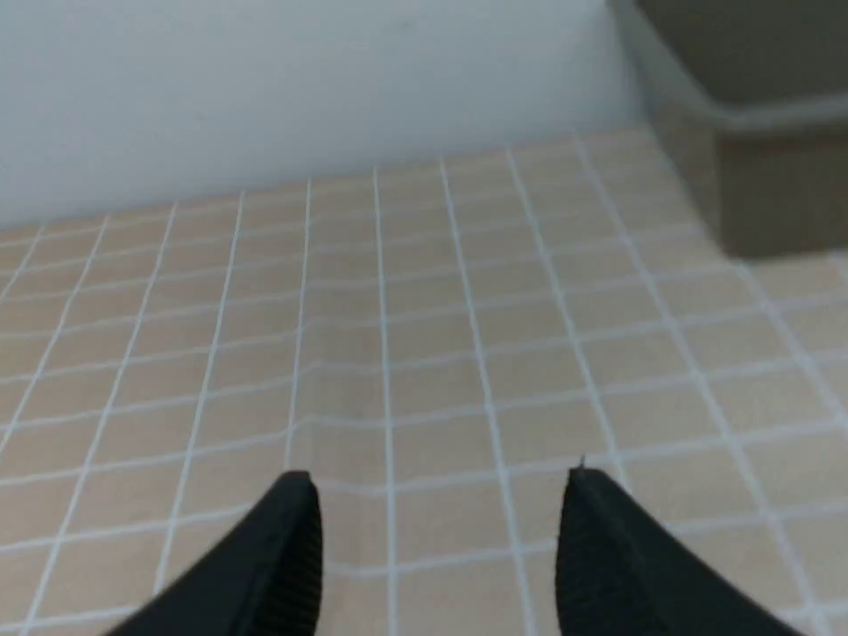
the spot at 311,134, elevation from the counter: 3 cm
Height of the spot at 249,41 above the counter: 10 cm
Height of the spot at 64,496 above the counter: 0 cm
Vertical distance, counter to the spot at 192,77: 8 cm
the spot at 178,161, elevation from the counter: 2 cm
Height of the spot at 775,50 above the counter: 5 cm
